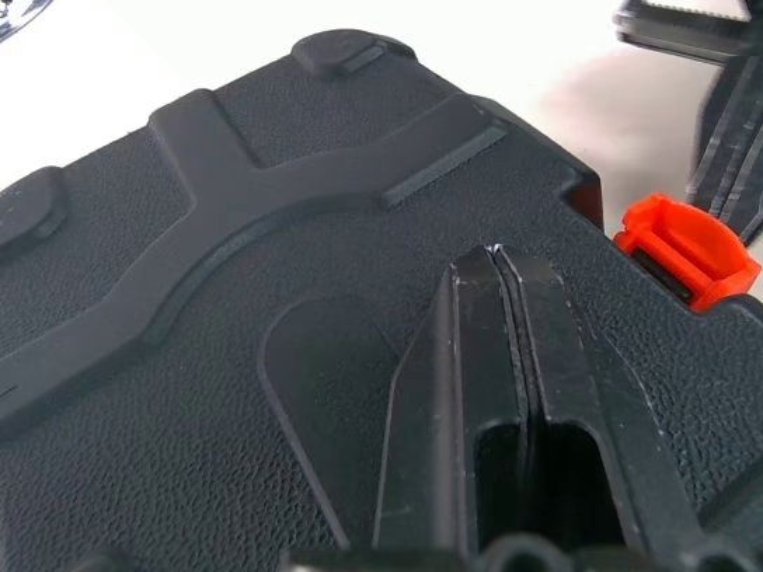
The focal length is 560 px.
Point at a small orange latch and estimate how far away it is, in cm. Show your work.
Pixel: (687, 248)
Edges: (634, 204), (741, 293)
Span in the image = √((741 − 634)² + (293 − 204)²) = 139 px
True span ≈ 2.5 cm
Distance from the camera = focal length × true span / span in the image = 560 × 2.5 / 139 = 10.1 cm
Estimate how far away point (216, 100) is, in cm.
14.8
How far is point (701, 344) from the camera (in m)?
0.09
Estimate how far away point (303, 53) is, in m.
0.15
